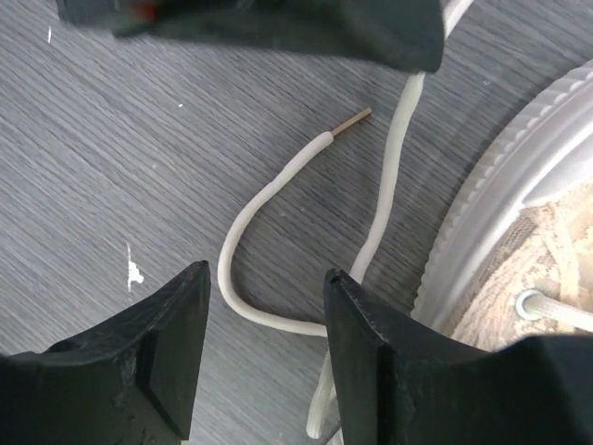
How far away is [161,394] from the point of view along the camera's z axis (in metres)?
0.086

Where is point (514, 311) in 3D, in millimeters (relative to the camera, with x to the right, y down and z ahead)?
(64, 26, 121)

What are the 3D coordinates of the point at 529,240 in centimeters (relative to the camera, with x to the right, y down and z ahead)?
(6.7, 0.5, 11.9)

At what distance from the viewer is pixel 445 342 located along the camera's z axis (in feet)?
0.261

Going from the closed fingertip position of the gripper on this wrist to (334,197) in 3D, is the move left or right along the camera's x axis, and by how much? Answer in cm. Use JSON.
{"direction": "right", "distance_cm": 2.8}

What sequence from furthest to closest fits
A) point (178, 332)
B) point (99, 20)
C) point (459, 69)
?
point (459, 69) → point (178, 332) → point (99, 20)

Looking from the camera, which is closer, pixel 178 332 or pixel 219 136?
pixel 178 332

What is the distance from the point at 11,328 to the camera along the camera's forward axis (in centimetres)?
20.3

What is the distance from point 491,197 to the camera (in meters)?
0.131

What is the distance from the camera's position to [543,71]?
6.26 inches

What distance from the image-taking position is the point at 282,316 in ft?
0.597

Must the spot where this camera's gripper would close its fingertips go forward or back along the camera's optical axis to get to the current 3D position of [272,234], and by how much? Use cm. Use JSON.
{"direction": "forward", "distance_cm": 3.1}

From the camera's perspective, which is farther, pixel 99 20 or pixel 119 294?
pixel 119 294

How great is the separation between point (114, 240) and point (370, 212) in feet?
0.400

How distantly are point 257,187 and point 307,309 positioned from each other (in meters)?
0.059

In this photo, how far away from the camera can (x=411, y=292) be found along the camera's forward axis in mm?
173

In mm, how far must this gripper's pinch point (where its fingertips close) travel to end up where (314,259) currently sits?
35

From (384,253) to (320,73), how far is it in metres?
0.081

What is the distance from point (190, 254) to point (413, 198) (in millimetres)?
103

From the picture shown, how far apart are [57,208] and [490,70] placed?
0.204 m

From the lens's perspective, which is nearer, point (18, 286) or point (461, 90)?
point (461, 90)

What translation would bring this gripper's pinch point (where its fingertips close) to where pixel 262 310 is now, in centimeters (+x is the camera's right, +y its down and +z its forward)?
(-0.4, 2.0, 3.5)

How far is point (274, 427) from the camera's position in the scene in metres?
0.187

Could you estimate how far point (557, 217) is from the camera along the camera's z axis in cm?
11.8

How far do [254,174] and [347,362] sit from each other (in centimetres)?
9.9

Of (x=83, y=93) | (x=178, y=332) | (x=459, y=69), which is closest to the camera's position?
(x=178, y=332)

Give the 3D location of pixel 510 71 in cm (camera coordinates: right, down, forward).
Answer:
(8.3, -5.9, 16.0)
